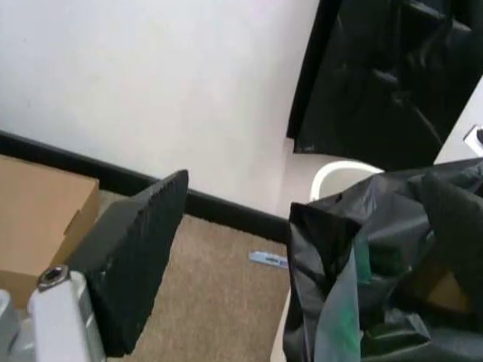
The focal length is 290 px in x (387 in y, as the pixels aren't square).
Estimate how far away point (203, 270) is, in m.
0.598
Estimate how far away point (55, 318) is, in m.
0.060
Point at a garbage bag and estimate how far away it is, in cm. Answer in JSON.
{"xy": [405, 36], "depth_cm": 50.5}
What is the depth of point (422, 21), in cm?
49.4
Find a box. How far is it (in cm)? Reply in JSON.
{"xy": [43, 206], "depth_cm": 47.2}
